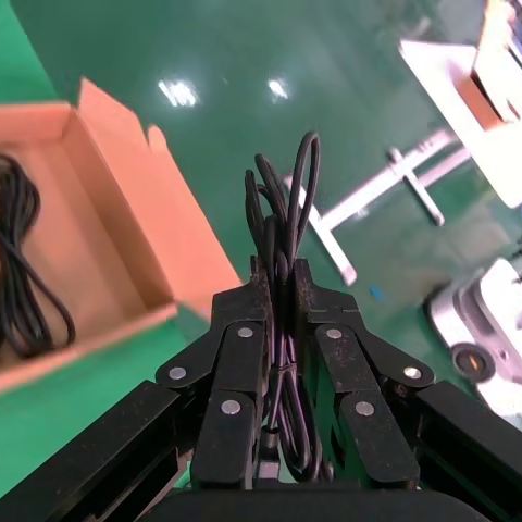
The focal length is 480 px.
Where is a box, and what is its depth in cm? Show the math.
Location: (124, 252)
Edges: (6, 106), (108, 343)
Span in pixels = sqrt((108 - 6)**2 + (343 - 106)**2) = 258 px
Real span ~ 24.6 cm
Distance from the camera = focal length * real span / span in pixels = 480 * 24.6 / 258 = 45.8 cm
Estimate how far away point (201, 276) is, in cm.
57.1
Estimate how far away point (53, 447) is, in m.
0.377
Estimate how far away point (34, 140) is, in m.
0.496
